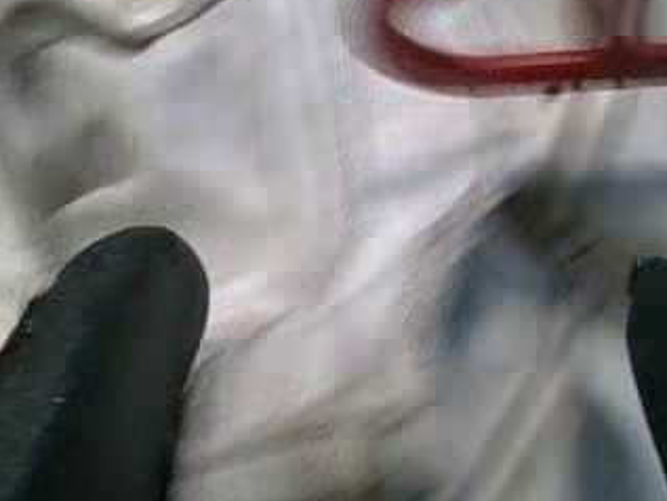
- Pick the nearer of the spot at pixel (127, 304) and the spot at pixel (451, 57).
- The spot at pixel (127, 304)
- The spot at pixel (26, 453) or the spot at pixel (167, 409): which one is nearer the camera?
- The spot at pixel (26, 453)
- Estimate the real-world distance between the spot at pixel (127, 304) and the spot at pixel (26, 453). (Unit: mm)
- 22 millimeters
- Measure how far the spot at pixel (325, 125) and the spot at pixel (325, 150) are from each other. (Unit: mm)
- 6 millimeters
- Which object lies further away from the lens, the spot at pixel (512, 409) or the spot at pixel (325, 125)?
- The spot at pixel (325, 125)
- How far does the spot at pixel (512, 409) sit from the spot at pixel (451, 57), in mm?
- 49 millimeters
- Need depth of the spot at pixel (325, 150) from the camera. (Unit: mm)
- 153 millimeters
